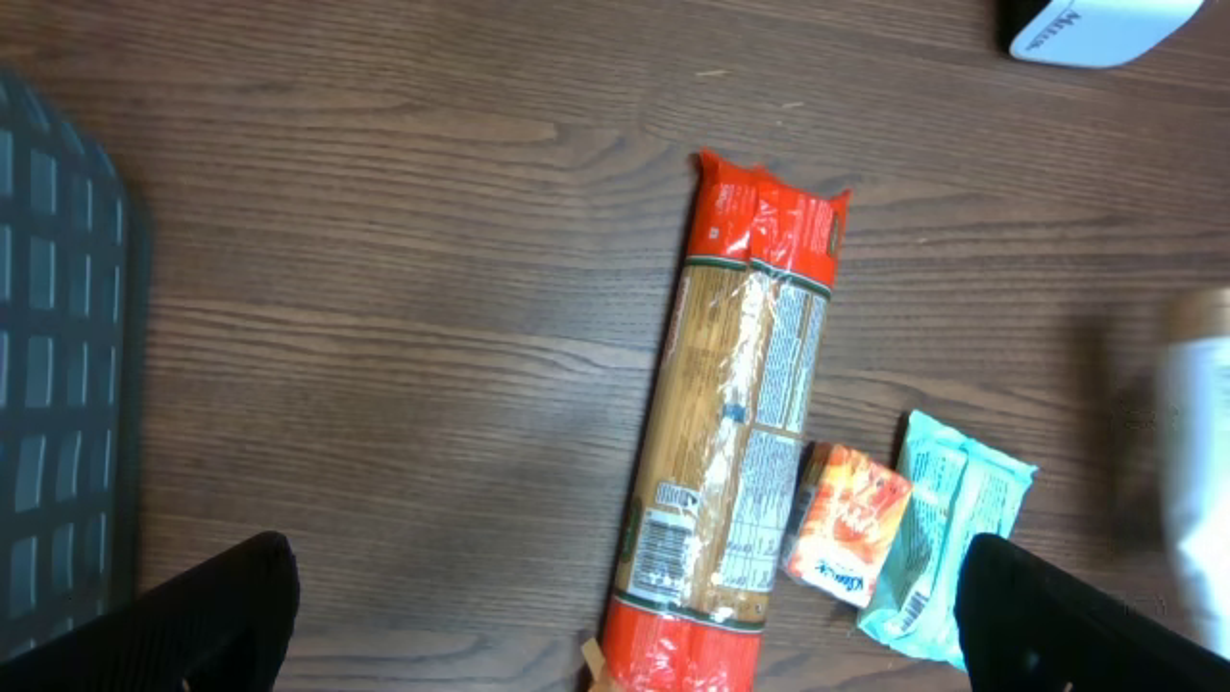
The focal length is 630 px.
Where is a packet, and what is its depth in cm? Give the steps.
Position in the image: (971, 481)
Edges: (898, 649), (974, 440)
Span in pixels = sqrt((974 - 898)**2 + (649 - 440)**2) = 222 px
Real span ~ 12.4 cm
Distance from the camera = focal length * real span / span in pixels = 630 * 12.4 / 222 = 35.2 cm
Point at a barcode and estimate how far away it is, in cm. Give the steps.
Position in the image: (660, 566)
Edges: (655, 599), (667, 523)
Span in pixels = sqrt((667 - 655)**2 + (599 - 523)**2) = 77 px
Real span ~ 3.8 cm
Distance from the camera = focal length * real span / span in pixels = 630 * 3.8 / 77 = 31.1 cm
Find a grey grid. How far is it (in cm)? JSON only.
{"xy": [62, 191], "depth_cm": 25.1}
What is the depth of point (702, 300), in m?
0.331
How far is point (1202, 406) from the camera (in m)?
0.313
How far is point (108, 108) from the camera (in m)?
0.329
